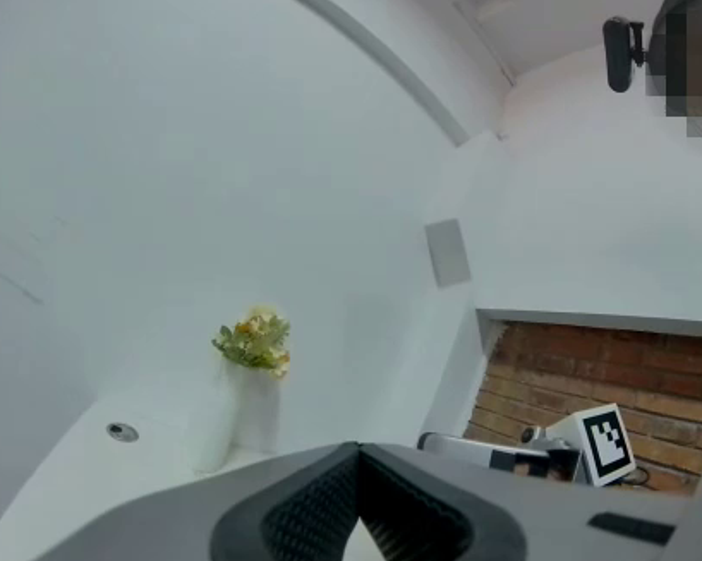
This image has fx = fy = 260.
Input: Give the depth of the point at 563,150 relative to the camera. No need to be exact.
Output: Around 83 cm.
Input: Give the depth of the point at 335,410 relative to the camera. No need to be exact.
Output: Around 69 cm.
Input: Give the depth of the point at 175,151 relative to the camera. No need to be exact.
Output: Around 54 cm.
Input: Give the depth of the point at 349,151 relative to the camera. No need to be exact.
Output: Around 78 cm.
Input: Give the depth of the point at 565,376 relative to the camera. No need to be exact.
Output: Around 59 cm.
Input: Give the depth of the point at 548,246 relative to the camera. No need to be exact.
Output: Around 71 cm.
